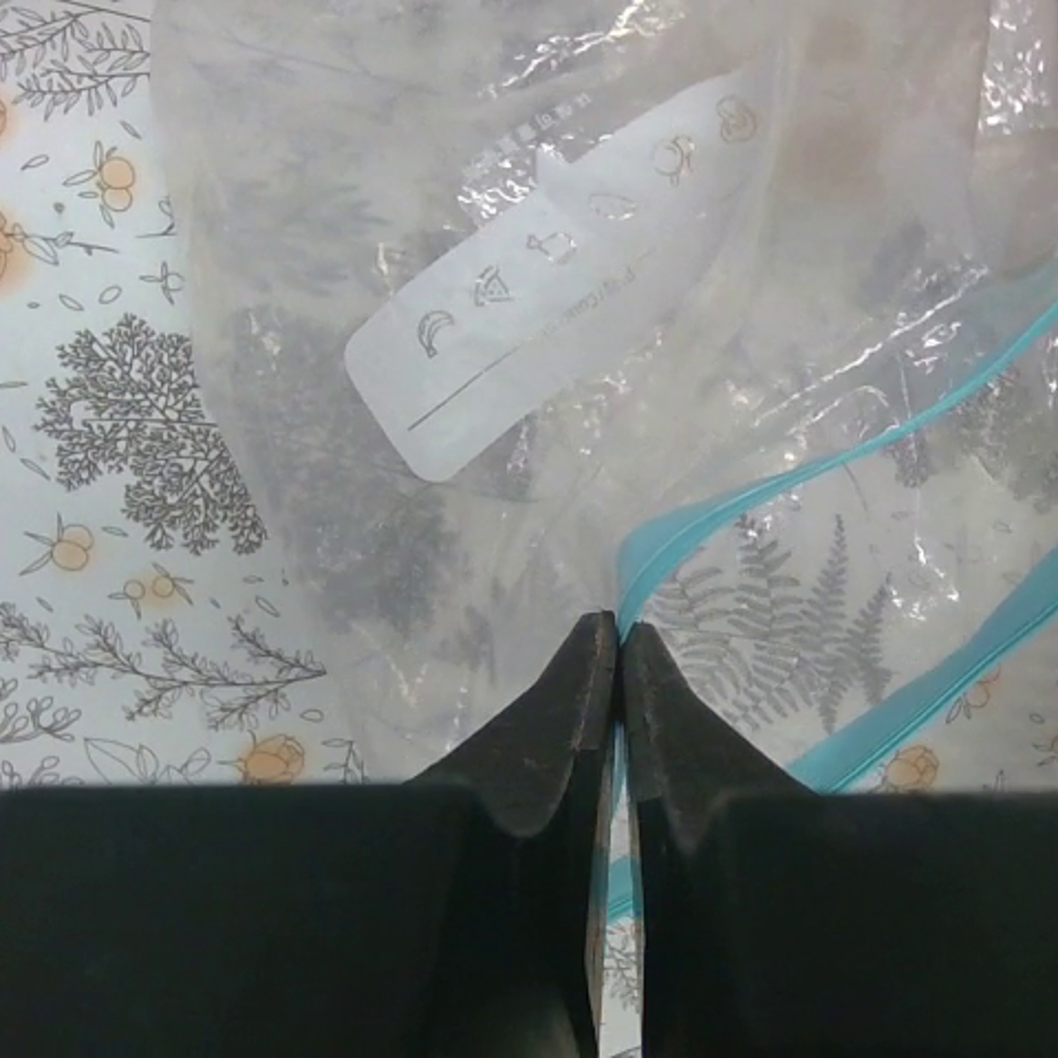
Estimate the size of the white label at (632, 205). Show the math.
Real size ≈ 17.2 cm
Edges: (392, 443), (764, 76)
Apparent size = √((764 - 392)² + (443 - 76)²) = 523 px
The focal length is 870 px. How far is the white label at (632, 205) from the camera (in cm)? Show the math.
Distance = focal length · real size / apparent size = 870 · 17.2 / 523 = 28.6 cm
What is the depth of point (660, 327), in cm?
28.6
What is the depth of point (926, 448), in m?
0.30
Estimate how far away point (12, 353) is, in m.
0.27
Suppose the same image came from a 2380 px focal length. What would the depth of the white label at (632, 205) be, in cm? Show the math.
Distance = focal length · real size / apparent size = 2380 · 17.2 / 523 = 78.3 cm
